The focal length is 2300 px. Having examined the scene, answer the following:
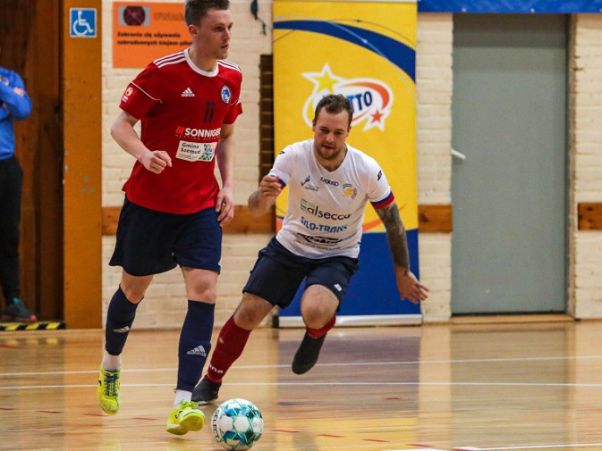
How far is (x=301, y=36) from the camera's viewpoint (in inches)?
758

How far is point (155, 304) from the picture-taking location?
19107 millimetres

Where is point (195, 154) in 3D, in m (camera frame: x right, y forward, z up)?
(-0.47, 10.33, 0.32)

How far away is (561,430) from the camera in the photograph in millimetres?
10006

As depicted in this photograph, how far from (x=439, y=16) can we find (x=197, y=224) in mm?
9811

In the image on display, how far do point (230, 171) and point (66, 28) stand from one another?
8.39 meters

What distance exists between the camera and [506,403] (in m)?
11.7

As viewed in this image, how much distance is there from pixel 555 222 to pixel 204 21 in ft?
36.5

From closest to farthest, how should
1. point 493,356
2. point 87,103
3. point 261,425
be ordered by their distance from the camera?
point 261,425 < point 493,356 < point 87,103

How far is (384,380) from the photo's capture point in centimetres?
1354

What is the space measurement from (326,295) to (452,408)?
0.84m

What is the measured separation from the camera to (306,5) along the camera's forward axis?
1926 cm

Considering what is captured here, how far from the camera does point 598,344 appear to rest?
1712 centimetres

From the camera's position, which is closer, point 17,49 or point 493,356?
point 493,356

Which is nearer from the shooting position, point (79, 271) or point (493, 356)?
point (493, 356)

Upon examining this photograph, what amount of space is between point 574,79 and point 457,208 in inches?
60.7

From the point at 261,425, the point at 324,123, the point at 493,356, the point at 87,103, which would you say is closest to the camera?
the point at 261,425

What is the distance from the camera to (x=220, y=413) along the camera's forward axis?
9035 mm

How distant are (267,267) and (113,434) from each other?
85.2 inches

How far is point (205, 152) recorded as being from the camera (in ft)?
34.1

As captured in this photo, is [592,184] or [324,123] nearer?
[324,123]

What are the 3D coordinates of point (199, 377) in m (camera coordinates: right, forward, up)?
(-0.45, 10.08, -0.67)

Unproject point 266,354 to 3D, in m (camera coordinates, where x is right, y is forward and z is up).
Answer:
(-0.24, 16.07, -0.90)
